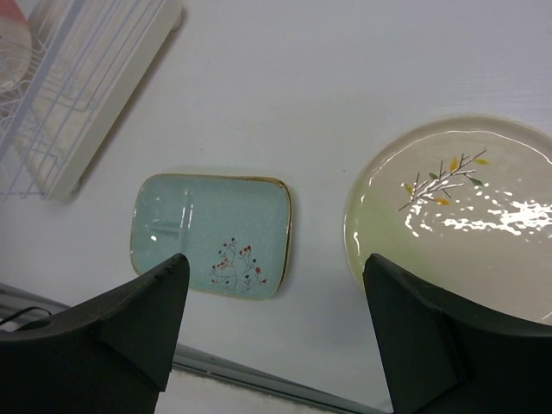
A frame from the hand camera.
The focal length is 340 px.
1. Compute the depth of the round plate located at (453,202) in camera coordinates.
Options: 0.313 meters | 1.075 meters | 0.712 meters | 0.472 meters
0.313 meters
2. Let's figure out how wide the pale teal divided plate located at (227,223) is.
Options: 0.079 meters | 0.133 meters
0.133 meters
